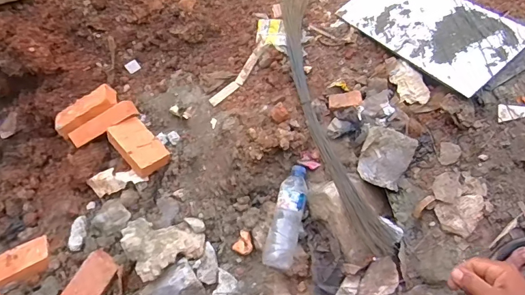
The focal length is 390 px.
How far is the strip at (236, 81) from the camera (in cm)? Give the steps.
Endpoints: (265, 44), (212, 107)
True size ≈ 21.9 cm
Size in pixels = √((265 - 212)² + (107 - 44)²) = 82 px
Distance from the camera = focal length × true size / size in pixels = 390 × 21.9 / 82 = 104.2 cm
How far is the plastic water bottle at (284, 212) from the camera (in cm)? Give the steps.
Endpoints: (302, 166), (274, 269)
True size ≈ 23.3 cm
Size in pixels = √((302 - 274)² + (269 - 166)²) = 107 px
Distance from the camera = focal length × true size / size in pixels = 390 × 23.3 / 107 = 84.9 cm
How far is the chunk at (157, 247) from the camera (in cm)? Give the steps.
Endpoints: (119, 240), (205, 240)
True size ≈ 18.6 cm
Size in pixels = 205 - 119 = 86 px
Distance from the camera = focal length × true size / size in pixels = 390 × 18.6 / 86 = 84.3 cm
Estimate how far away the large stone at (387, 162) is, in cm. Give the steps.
Endpoints: (396, 130), (372, 185)
True size ≈ 13.5 cm
Size in pixels = √((396 - 372)² + (185 - 130)²) = 60 px
Distance from the camera = focal length × true size / size in pixels = 390 × 13.5 / 60 = 87.8 cm
